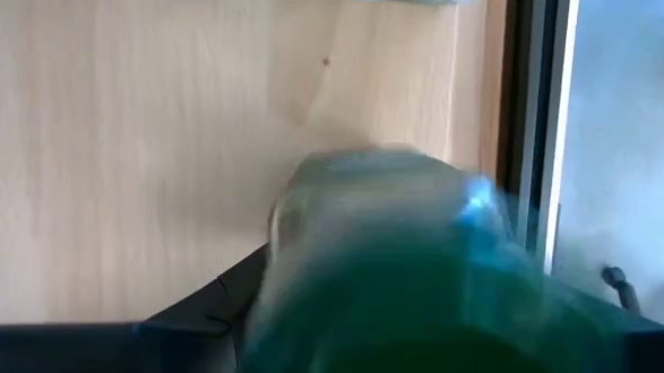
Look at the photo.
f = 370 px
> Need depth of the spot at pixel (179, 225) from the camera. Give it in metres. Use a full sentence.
From the lens, the spot at pixel (179, 225) is about 0.139 m away.
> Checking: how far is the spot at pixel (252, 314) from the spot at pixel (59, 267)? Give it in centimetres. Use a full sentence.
The actual distance between the spot at pixel (252, 314) and the spot at pixel (59, 267) is close to 11.0 cm.
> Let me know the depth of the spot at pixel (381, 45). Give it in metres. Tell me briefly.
The spot at pixel (381, 45) sits 0.136 m from the camera.
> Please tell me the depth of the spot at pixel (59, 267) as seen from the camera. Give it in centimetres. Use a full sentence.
The z-distance from the camera to the spot at pixel (59, 267) is 13.6 cm.
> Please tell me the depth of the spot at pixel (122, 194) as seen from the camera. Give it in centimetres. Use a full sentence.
Looking through the camera, the spot at pixel (122, 194) is about 13.4 cm away.
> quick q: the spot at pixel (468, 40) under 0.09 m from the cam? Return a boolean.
False
